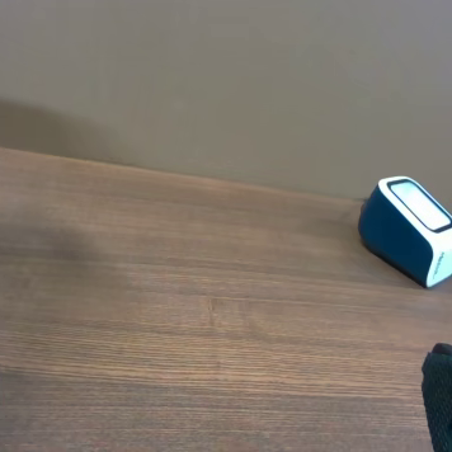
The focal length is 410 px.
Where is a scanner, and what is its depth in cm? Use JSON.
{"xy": [415, 232], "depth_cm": 46.7}
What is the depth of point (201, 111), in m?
0.581
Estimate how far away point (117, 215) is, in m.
0.486
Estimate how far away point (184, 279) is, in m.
0.407
